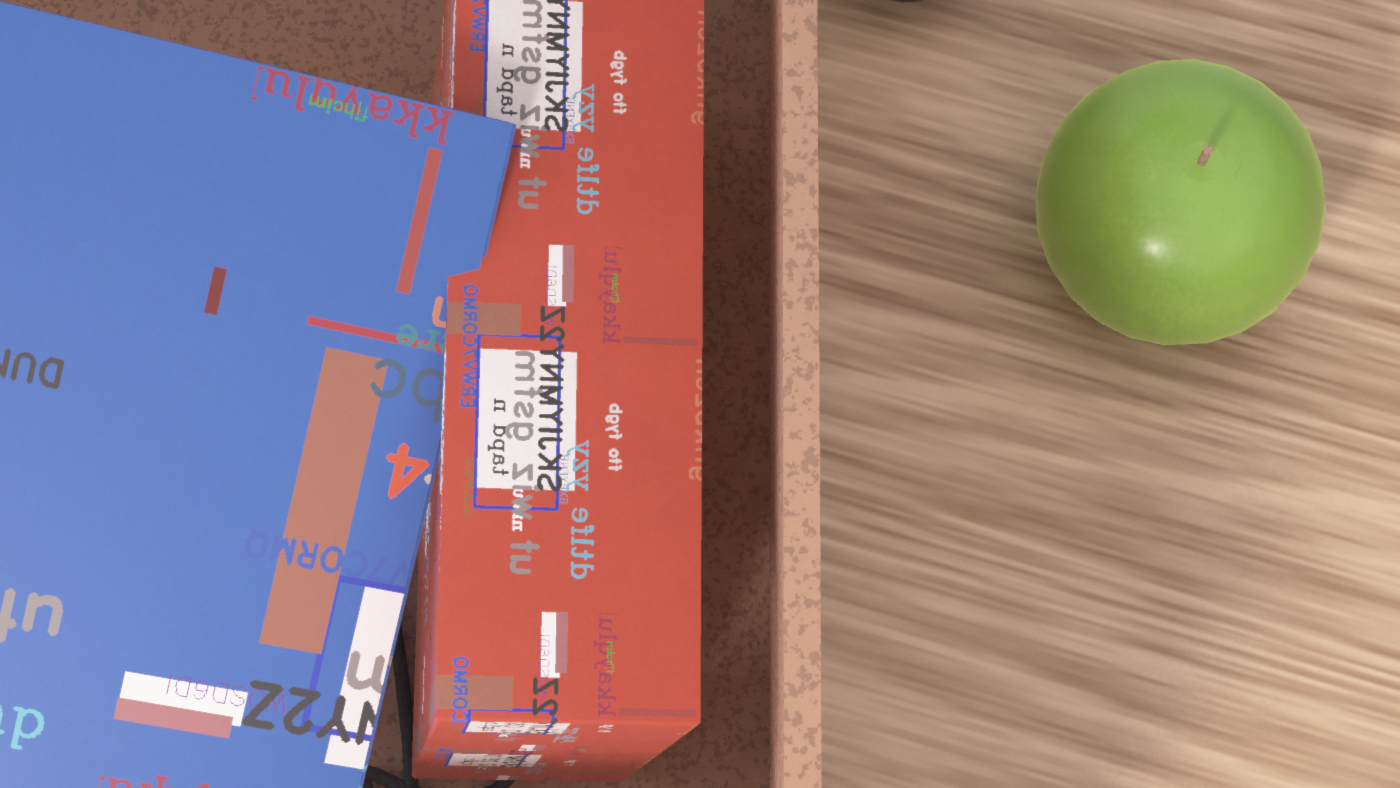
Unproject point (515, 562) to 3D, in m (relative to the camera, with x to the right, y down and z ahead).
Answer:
(-0.042, 0.039, 0.604)

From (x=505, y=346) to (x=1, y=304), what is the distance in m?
0.12

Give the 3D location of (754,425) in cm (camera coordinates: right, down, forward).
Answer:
(1.6, 0.9, 77.4)

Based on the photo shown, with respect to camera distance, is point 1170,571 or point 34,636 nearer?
point 34,636

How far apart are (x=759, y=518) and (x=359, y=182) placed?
0.20 m

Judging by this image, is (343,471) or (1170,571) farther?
(1170,571)

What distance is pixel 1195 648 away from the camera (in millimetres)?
760

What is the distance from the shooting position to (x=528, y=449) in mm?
610

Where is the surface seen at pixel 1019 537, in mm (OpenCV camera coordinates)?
(94, 42, 769)

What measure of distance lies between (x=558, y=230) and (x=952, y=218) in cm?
20.1

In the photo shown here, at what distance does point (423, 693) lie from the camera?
67.4 centimetres

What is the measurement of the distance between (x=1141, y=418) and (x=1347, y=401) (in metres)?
0.06

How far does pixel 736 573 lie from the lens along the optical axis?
2.507 feet

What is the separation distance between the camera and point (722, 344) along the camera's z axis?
78.0 cm

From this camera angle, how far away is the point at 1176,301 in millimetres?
725

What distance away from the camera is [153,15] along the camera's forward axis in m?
0.81

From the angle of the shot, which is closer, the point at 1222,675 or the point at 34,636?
the point at 34,636

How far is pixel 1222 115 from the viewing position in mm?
720

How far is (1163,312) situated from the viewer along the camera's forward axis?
72.9 cm

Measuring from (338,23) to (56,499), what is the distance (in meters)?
0.25

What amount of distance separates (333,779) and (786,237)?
178 mm
